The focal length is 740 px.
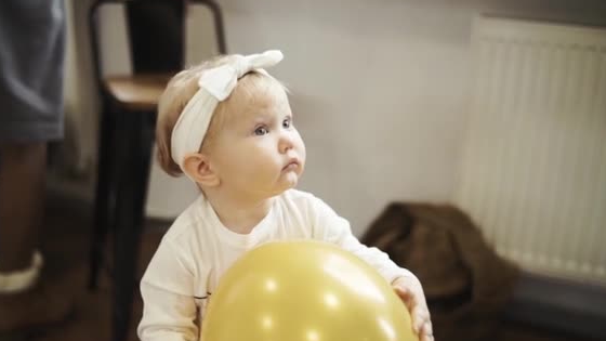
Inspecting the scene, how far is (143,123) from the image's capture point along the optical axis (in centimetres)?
160

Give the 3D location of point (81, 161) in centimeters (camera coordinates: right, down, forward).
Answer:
(-71, -3, 240)

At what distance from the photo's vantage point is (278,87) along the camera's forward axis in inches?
34.3

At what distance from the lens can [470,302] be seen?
1694 mm

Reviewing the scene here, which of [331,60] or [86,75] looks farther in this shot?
[86,75]

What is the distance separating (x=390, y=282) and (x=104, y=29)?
1.53 m

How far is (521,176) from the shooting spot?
1754mm

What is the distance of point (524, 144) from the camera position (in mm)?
1728

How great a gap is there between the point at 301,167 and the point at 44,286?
4.08ft

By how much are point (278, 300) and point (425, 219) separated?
3.57ft

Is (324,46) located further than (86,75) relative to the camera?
No

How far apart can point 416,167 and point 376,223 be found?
178 millimetres

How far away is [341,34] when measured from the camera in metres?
1.89

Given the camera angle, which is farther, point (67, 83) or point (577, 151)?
point (67, 83)

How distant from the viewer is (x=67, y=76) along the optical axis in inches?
90.6

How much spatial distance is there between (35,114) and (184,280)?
2.87 ft

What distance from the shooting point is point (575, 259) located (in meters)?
1.77

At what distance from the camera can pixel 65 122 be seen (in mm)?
2393

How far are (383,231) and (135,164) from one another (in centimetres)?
64

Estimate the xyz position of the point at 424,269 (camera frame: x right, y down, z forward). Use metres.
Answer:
(0.28, 0.23, 1.71)

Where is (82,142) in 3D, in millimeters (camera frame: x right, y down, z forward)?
(-704, -90, 2379)
